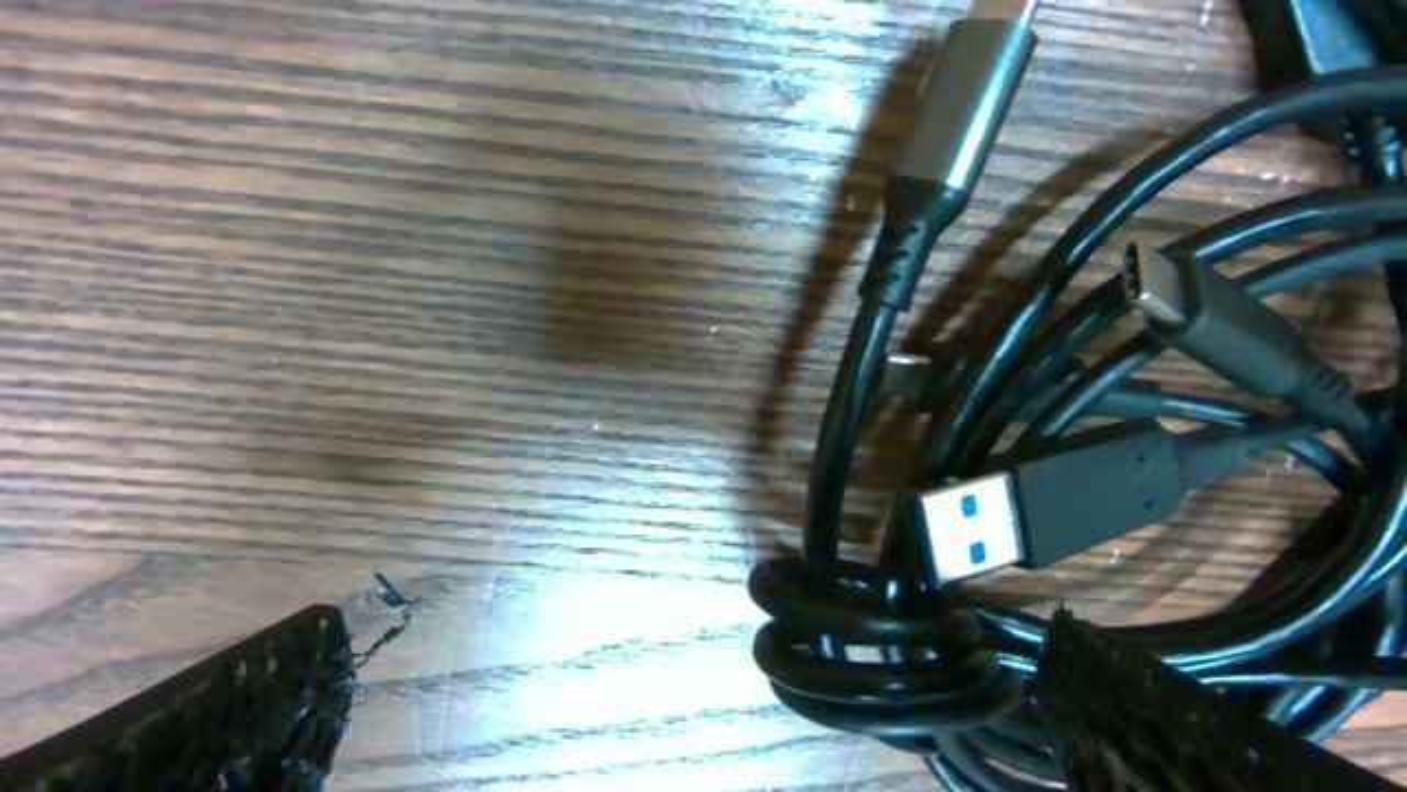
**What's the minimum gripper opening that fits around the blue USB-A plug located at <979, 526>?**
1.2 centimetres

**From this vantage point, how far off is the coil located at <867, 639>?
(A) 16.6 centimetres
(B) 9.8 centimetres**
B

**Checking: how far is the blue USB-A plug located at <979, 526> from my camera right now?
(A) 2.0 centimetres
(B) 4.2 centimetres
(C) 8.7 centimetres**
C

